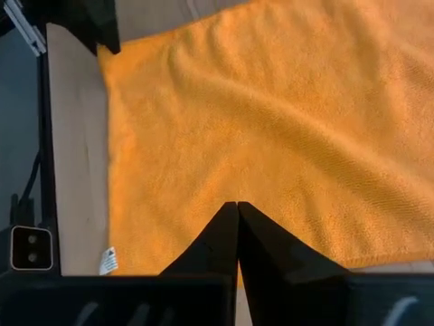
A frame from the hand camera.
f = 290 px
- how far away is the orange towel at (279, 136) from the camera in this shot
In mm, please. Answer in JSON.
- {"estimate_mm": 270}
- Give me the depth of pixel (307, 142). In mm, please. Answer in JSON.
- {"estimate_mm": 259}
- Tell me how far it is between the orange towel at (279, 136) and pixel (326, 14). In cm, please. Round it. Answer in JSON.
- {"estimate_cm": 14}
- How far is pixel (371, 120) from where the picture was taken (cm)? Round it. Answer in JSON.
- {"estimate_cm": 25}
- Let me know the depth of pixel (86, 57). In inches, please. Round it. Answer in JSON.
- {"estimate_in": 16}
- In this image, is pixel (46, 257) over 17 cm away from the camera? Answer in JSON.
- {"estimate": true}
